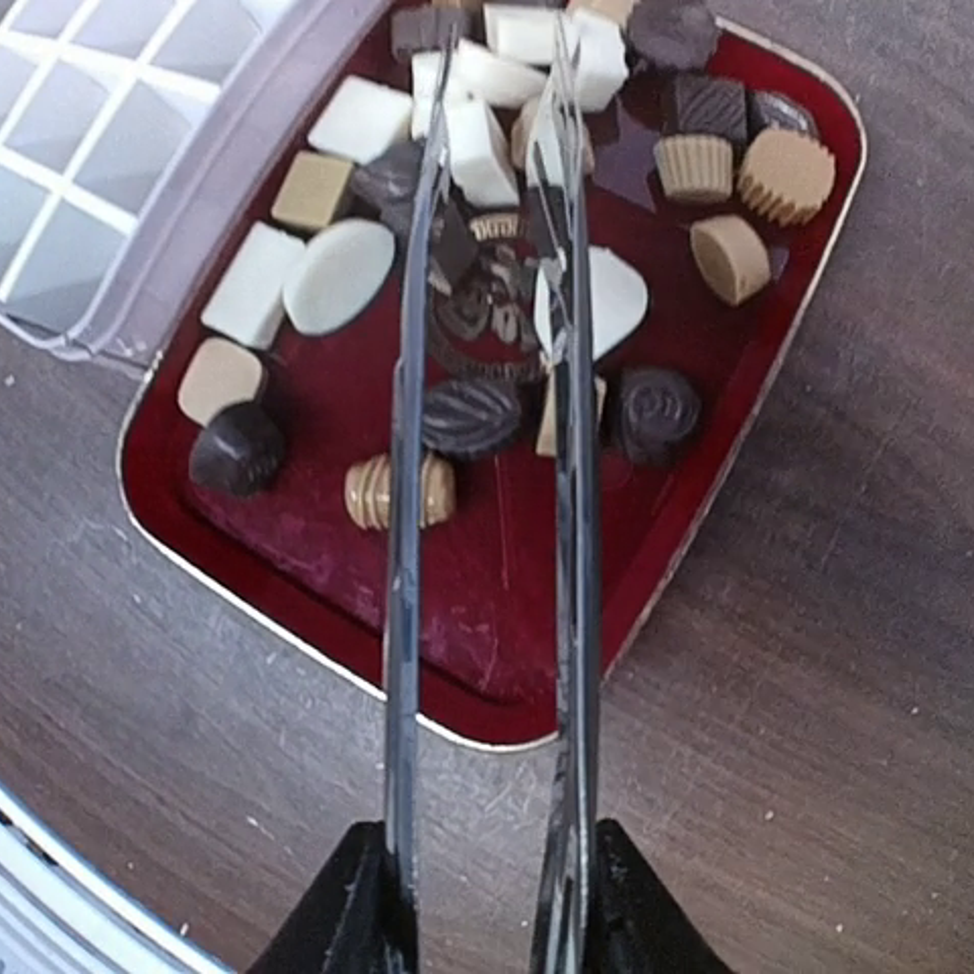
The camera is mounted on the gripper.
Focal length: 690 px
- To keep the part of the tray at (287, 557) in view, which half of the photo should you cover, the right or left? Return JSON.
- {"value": "right"}
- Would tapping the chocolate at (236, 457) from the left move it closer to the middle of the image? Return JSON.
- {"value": "yes"}
